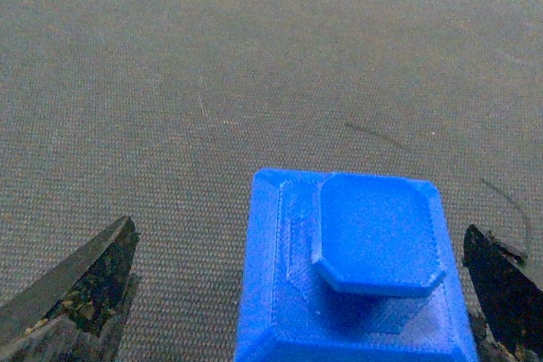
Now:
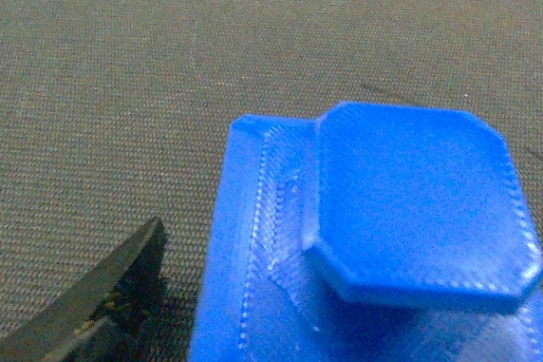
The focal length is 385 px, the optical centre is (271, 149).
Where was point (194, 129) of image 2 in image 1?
[204, 162]
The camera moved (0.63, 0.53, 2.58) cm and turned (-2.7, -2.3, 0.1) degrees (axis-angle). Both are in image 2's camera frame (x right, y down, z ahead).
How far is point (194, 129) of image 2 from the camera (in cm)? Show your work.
Same point in image 1: (204, 162)
Lens distortion: small
Without the rotation = (204, 162) rotated by (2.7, 2.3, -0.1) degrees = (220, 144)
Shift in x = 220 - 194 = 26 px
Pixels from centre = 220 - 271 = -51 px
Depth = (focal length * move right - pixels from centre * move ahead) / shift = (385 * 0.63 - (-51) * 2.58) / 26 = (242.55 - (-131.58)) / 26 = 374.13 / 26 = 14.4 cm
